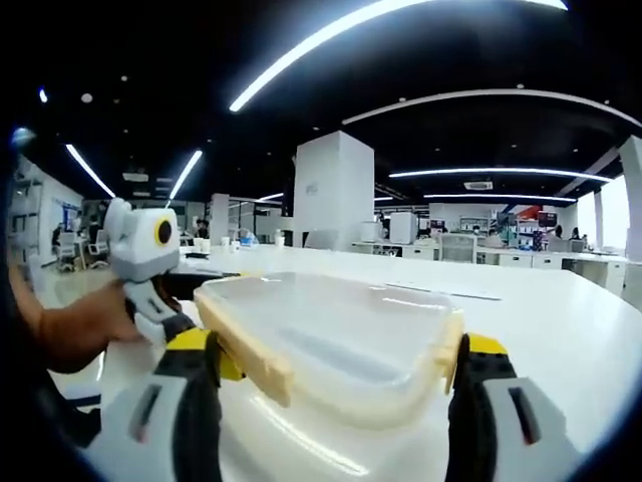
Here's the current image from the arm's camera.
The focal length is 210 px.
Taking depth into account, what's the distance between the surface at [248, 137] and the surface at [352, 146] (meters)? 1.96 metres.
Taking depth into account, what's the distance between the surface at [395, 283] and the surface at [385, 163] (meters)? 4.47 metres.
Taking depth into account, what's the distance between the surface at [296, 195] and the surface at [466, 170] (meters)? 3.72 metres.
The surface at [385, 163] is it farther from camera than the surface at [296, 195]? Yep.
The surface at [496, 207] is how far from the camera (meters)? 4.25 metres.
